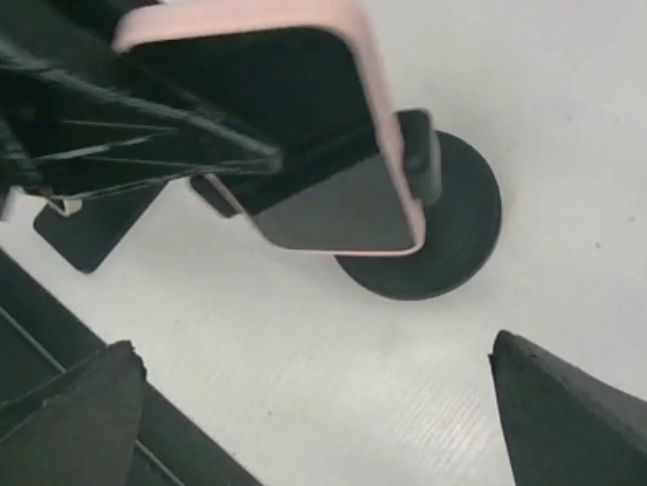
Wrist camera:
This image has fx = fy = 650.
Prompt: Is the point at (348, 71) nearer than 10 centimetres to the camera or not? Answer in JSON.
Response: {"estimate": false}

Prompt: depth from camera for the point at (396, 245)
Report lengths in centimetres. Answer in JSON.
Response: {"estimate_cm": 28.6}

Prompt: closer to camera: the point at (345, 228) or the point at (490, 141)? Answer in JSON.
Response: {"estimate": "point at (345, 228)"}

